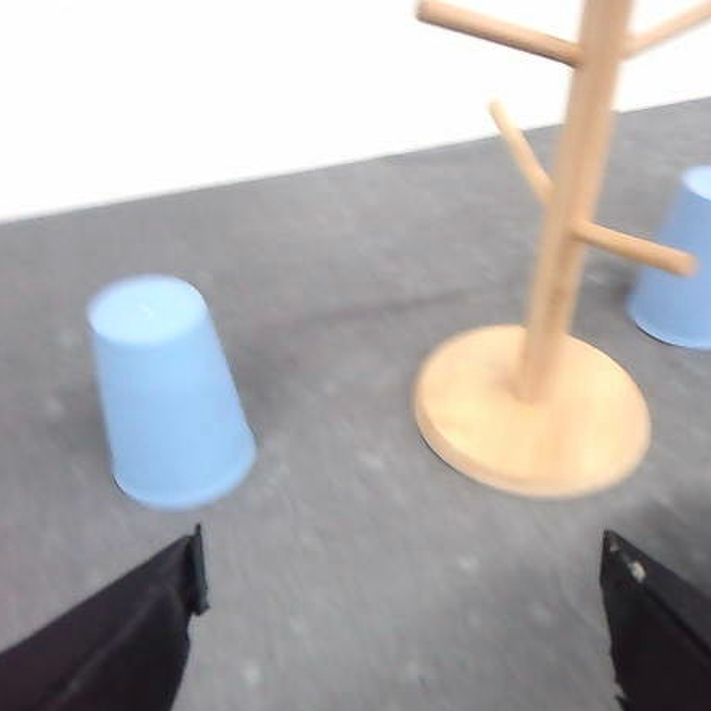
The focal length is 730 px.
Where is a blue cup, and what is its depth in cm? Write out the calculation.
Location: (181, 444)
Opposite edges: (152, 276), (191, 505)
Apparent span = sqrt((191 - 152)**2 + (505 - 276)**2) = 232 px
Real span ~ 13.1 cm
Distance from the camera = focal length * real span / apparent span = 730 * 13.1 / 232 = 41.2 cm
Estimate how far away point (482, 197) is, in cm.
70.5
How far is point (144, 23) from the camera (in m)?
0.61
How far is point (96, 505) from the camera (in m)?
0.42
